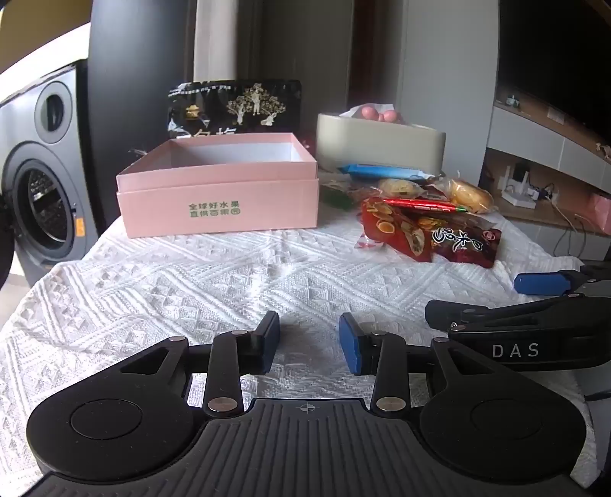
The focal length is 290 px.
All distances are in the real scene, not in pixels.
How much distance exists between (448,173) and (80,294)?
1258 mm

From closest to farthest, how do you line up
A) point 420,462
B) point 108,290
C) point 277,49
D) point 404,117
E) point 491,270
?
point 420,462 < point 108,290 < point 491,270 < point 277,49 < point 404,117

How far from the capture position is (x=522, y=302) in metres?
0.18

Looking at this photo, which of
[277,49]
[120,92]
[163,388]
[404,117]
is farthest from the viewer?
[404,117]

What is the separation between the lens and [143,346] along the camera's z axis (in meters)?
0.14

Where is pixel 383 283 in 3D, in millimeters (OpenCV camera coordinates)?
(56, 22, 203)

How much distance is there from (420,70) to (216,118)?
87.5 centimetres

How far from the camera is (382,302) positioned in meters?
0.19

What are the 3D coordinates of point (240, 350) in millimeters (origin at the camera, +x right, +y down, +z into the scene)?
(-25, 36, 101)

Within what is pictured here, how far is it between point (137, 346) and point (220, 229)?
0.504 feet

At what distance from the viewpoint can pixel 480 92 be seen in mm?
886

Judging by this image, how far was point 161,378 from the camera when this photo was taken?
66 millimetres

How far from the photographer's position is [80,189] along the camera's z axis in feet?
2.05

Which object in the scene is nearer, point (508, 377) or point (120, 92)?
point (508, 377)

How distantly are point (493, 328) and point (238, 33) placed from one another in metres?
0.61

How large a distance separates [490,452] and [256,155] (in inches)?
17.40

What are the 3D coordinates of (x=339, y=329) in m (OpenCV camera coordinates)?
(0.019, 0.043, 0.155)

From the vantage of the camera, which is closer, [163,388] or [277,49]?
[163,388]

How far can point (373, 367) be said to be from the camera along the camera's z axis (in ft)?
0.35

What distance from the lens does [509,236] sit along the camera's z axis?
31.3cm

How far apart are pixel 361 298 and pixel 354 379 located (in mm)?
68

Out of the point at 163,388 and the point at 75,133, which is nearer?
the point at 163,388

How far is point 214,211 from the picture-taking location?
26.0cm
